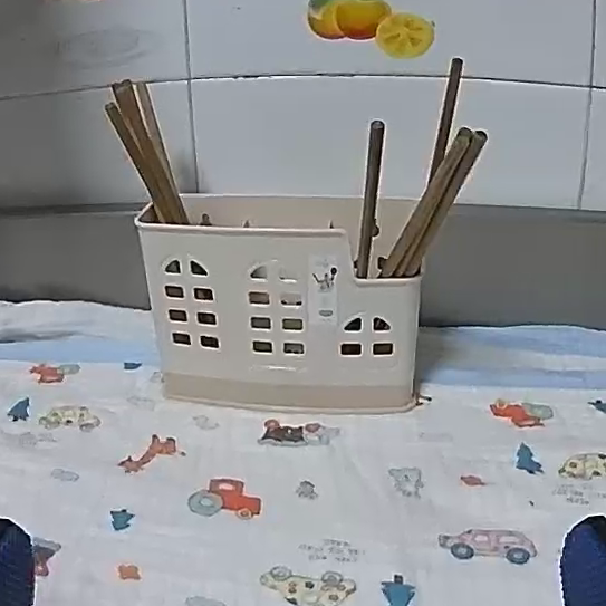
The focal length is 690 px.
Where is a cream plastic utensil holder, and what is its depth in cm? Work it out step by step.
Position in the image: (267, 315)
Opposite edges: (151, 300), (418, 306)
Apparent size = √((418 − 151)² + (306 − 300)²) = 267 px
Actual size ≈ 18.7 cm
Distance from the camera = focal length × actual size ÷ apparent size = 690 × 18.7 ÷ 267 = 48.3 cm
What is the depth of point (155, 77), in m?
0.540
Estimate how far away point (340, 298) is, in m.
0.456
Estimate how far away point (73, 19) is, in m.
0.520
